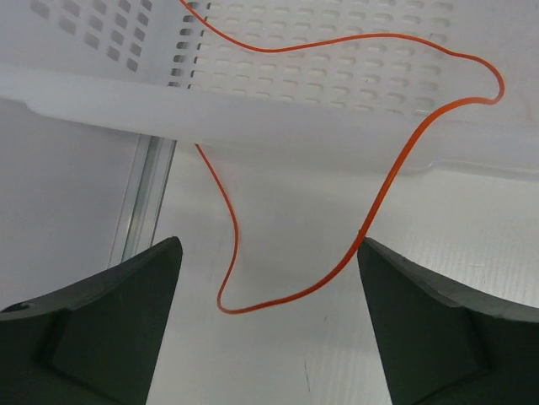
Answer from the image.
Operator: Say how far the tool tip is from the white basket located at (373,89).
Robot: 11.5cm
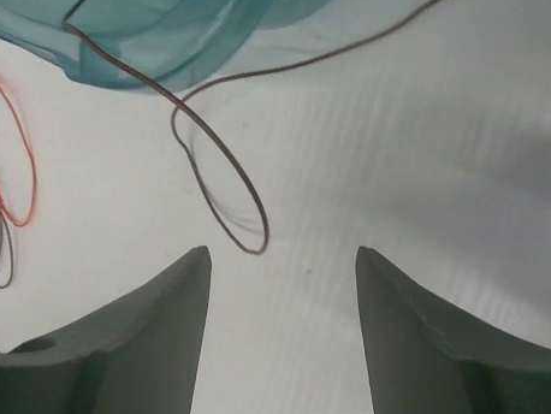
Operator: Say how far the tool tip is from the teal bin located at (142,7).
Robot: 18.7cm
